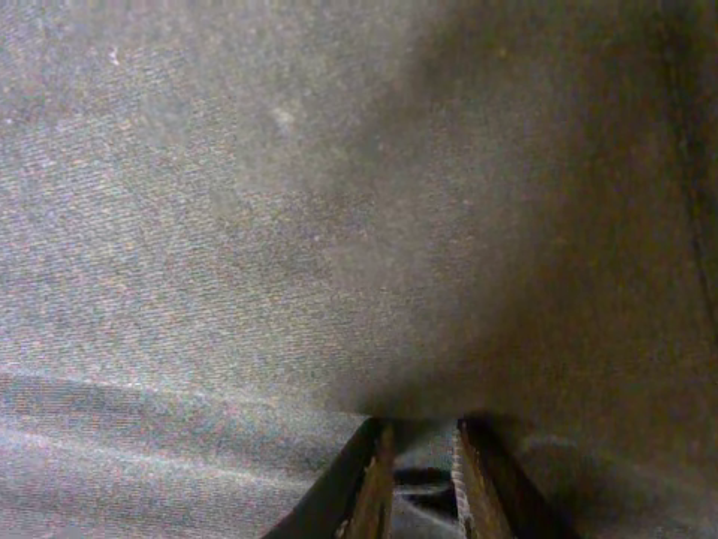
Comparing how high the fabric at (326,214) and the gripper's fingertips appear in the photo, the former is higher.
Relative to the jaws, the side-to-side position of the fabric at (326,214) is 0.6 inches left.
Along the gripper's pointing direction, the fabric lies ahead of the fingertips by 0.3 inches.
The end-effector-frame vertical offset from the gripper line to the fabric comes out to 1.8 inches up.
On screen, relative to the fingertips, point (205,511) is lower.
